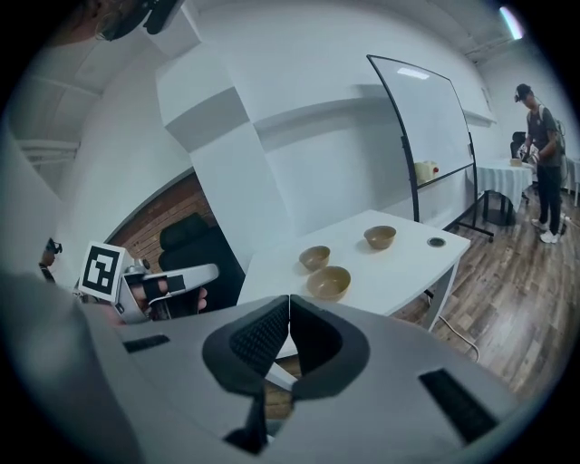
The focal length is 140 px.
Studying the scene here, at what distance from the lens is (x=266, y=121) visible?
2.164 feet

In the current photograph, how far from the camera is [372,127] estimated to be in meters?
0.786

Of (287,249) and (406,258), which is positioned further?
(287,249)

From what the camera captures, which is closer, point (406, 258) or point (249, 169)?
point (406, 258)

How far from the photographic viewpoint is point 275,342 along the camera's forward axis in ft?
0.292

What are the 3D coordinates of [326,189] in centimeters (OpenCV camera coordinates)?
(25.8, -27.9, 90.7)

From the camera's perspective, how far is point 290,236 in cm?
79.0

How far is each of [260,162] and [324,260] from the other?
57.3 cm

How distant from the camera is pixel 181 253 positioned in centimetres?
74.5

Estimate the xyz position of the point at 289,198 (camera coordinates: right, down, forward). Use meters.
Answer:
(0.001, -0.216, 0.903)

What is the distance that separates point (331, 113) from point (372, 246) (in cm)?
90.7

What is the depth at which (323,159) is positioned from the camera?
33.25 inches

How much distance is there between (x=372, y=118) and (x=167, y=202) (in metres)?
1.682

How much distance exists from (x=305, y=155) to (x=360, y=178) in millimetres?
431

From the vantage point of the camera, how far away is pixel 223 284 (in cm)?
83.1

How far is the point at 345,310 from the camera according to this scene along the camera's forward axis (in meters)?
0.083

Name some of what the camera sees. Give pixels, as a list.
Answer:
- grommet (437,242)
